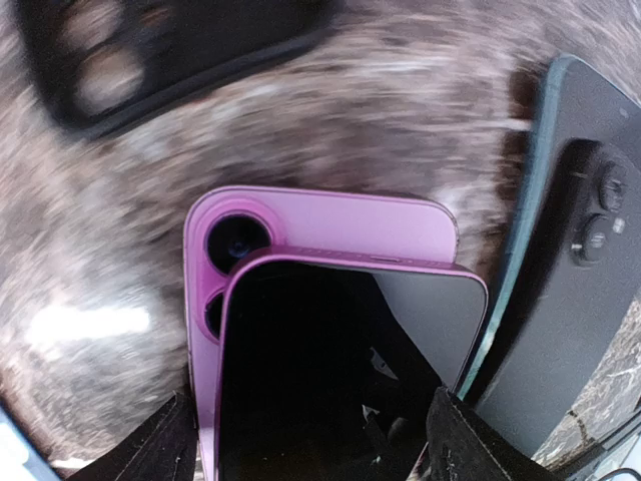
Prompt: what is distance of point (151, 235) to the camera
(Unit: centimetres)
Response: 8.0

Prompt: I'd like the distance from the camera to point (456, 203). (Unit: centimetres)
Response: 9.2

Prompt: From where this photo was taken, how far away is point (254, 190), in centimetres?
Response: 7.5

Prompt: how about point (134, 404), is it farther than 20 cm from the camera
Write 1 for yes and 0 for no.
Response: 0

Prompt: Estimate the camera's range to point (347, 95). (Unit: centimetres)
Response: 7.9

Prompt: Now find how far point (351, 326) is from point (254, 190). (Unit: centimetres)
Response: 3.9

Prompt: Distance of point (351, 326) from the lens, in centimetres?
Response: 8.0

